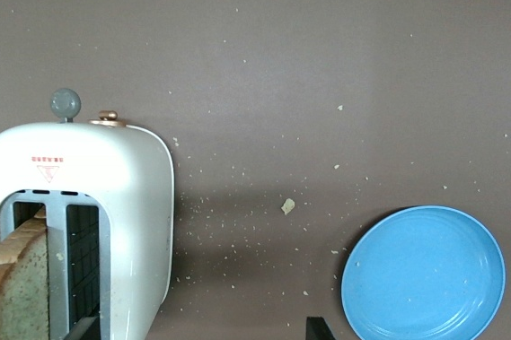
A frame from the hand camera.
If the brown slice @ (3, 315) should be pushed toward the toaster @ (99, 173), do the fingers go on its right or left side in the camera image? left
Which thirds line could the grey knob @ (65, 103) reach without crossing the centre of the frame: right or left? left
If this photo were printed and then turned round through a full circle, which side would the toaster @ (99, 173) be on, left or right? left
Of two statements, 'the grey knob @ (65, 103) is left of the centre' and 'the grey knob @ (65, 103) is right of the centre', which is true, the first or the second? the first
